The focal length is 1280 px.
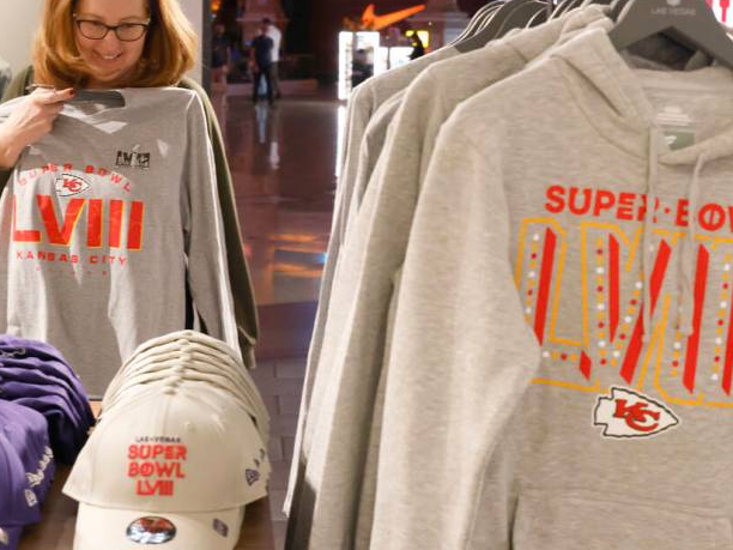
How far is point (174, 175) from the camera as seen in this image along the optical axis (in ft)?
7.82

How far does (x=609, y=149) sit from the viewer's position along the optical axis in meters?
1.46

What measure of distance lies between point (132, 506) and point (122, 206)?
3.72ft

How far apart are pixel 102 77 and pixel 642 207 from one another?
4.19 ft

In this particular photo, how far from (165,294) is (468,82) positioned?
1041 millimetres

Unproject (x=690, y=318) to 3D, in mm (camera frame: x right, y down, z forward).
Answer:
(368, 49, 1479)

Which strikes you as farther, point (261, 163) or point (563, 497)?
point (261, 163)

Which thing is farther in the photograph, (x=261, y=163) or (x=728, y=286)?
(x=261, y=163)

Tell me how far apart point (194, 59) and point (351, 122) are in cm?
51

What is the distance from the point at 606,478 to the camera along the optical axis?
1.46 metres

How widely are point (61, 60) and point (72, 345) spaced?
53 centimetres

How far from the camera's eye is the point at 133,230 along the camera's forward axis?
236 cm

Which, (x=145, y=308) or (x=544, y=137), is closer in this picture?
(x=544, y=137)

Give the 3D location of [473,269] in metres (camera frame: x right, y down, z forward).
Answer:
(0.11, -0.01, 1.37)

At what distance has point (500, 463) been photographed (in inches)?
56.8

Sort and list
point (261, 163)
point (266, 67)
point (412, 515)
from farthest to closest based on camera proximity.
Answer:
point (266, 67)
point (261, 163)
point (412, 515)

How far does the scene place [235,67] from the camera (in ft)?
102

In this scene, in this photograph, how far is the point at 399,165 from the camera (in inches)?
57.6

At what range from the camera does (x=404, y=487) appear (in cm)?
138

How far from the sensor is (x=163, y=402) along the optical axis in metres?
1.35

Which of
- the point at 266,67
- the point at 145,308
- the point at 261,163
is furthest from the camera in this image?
the point at 266,67

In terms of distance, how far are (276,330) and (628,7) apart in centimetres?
534

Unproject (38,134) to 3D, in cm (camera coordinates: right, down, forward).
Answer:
(-61, -26, 234)
